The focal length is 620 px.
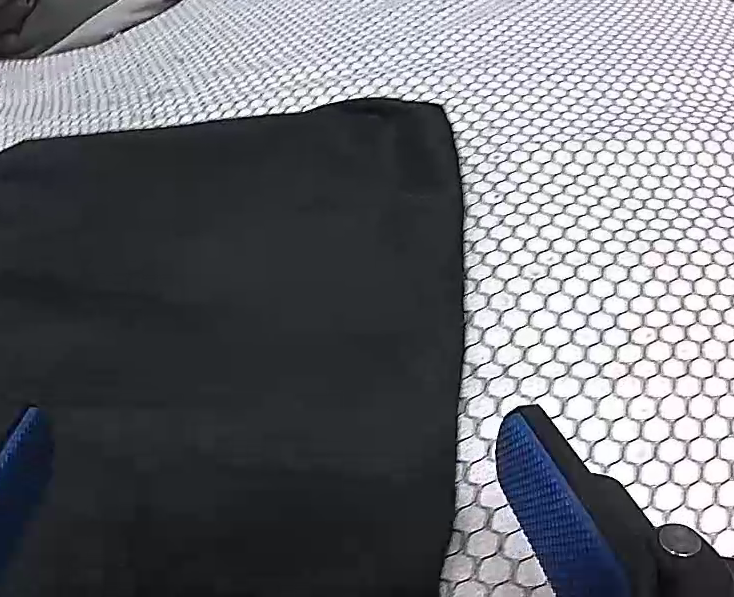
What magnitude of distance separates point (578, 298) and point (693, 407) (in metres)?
0.062

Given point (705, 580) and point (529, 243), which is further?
point (529, 243)

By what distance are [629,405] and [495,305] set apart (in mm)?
63

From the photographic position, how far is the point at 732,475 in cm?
16.1

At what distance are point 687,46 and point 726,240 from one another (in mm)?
184

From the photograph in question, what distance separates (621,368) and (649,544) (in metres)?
0.129

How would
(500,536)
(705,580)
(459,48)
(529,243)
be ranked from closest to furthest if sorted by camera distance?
(705,580)
(500,536)
(529,243)
(459,48)

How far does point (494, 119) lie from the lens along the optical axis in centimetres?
31.0

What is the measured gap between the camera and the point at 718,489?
0.159 meters

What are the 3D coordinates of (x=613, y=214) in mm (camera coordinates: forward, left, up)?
(249, -107, 34)

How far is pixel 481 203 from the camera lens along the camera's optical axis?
0.873ft

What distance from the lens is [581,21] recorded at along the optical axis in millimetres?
381

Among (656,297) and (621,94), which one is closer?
(656,297)

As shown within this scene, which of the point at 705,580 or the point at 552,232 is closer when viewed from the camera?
the point at 705,580

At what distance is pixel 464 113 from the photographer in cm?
32.0

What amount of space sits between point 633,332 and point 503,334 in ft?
0.157

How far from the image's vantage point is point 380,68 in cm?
37.3

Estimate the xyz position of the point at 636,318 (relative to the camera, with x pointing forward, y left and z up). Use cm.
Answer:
(21.0, -9.8, -0.9)

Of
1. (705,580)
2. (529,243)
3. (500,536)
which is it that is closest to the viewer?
(705,580)

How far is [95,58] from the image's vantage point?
50.7 centimetres

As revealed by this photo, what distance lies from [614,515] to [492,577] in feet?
0.285

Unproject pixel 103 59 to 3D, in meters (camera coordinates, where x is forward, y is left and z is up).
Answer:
(0.504, 0.241, 0.222)

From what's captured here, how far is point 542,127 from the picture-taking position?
0.299 meters
